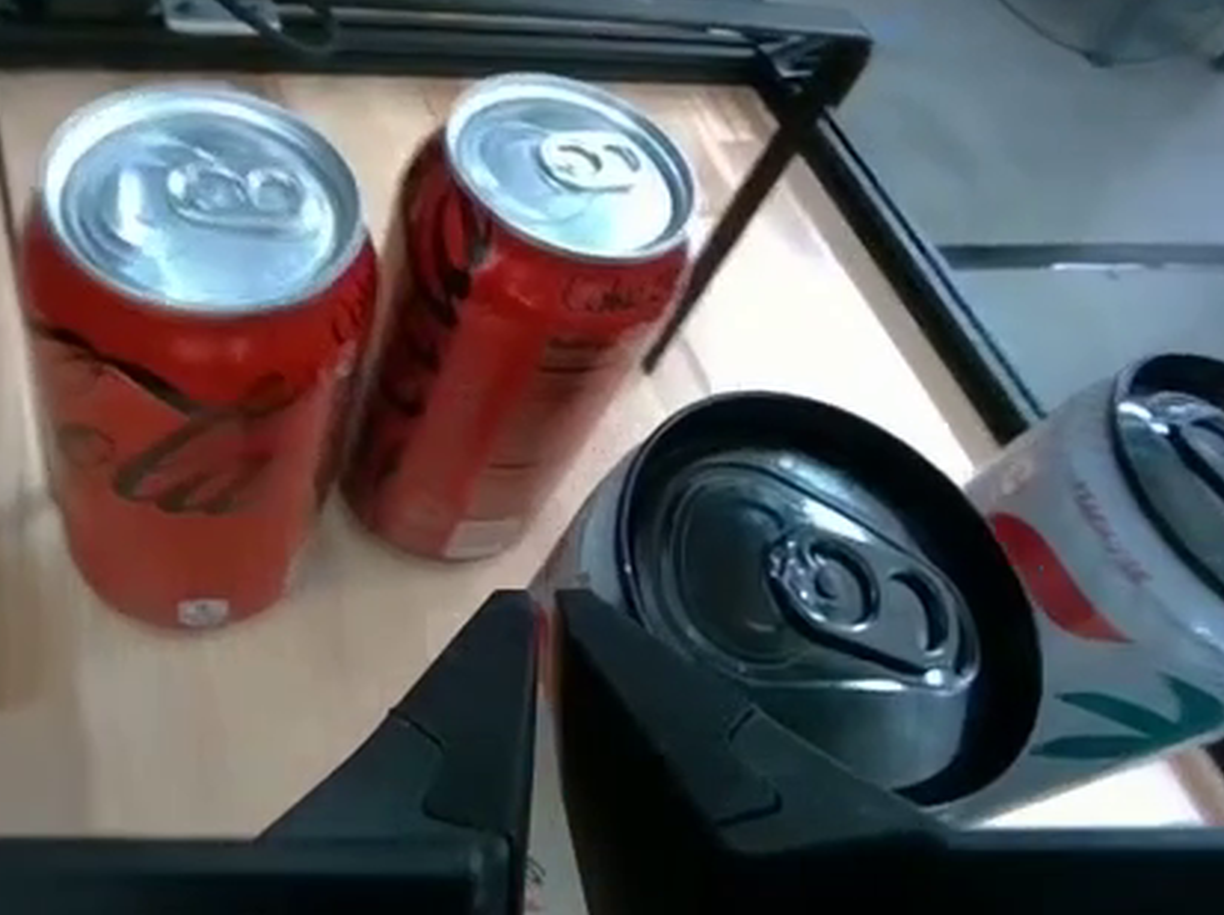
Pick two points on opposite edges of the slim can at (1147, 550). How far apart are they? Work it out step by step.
Real size ≈ 5.7 cm
Opposite edges: (1093, 388), (1210, 739)
Size in the image = √((1210 - 1093)² + (739 - 388)²) = 370 px
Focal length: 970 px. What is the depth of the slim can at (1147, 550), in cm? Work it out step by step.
Distance = focal length × real size / size in the image = 970 × 5.7 / 370 = 14.9 cm
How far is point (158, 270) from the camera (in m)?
0.156
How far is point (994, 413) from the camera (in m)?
0.442
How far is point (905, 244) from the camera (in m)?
0.479
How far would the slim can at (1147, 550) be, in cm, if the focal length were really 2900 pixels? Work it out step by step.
Distance = focal length × real size / size in the image = 2900 × 5.7 / 370 = 44.7 cm
